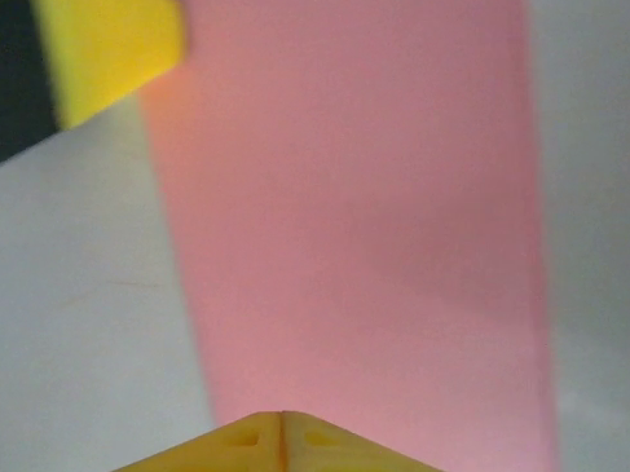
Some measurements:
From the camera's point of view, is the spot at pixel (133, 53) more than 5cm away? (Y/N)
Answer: Y
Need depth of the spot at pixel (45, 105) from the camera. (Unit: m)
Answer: Roughly 0.099m from the viewpoint.
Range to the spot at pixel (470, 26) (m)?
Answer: Maybe 0.096m.
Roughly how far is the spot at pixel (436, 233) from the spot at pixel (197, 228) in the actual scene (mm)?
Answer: Roughly 68mm.
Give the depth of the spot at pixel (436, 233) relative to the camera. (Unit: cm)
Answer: Close to 11.1cm.
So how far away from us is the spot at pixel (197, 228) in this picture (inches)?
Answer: Close to 5.7in.
